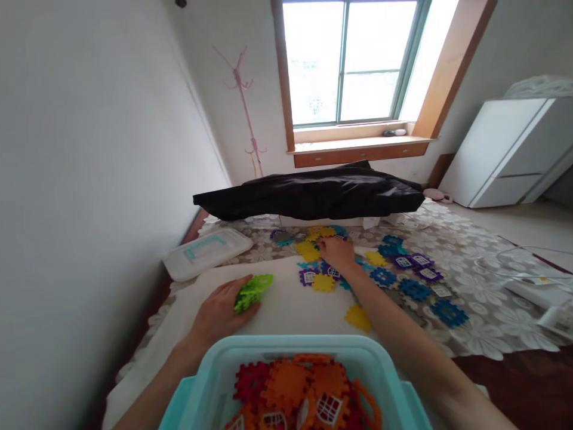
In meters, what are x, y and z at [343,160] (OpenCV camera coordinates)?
(0.618, -0.783, 2.011)

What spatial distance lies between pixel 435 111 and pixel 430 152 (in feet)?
1.98

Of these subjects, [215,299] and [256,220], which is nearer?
[215,299]

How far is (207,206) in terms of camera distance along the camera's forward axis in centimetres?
62.9

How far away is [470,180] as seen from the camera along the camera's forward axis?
6.401ft

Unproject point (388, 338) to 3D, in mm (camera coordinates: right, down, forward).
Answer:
(173, 277, 319)

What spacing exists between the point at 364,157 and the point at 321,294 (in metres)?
2.00

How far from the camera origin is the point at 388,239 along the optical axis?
594 millimetres

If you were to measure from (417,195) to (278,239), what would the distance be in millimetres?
455

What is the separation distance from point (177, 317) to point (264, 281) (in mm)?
200

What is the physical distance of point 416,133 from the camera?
2137 mm

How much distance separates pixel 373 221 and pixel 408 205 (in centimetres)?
12.4

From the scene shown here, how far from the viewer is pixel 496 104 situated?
58.39 inches

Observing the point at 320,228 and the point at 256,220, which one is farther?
the point at 256,220

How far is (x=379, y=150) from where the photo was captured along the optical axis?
1.95 metres

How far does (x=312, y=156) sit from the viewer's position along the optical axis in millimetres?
1957

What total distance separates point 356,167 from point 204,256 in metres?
0.64

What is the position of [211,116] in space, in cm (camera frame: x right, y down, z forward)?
(-54.4, -96.1, 138.1)

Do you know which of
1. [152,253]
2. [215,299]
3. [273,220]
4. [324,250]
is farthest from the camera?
[273,220]

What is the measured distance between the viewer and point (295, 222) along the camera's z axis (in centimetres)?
70.0

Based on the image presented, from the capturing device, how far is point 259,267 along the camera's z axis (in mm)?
526

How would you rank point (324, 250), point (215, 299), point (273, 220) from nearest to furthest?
1. point (215, 299)
2. point (324, 250)
3. point (273, 220)
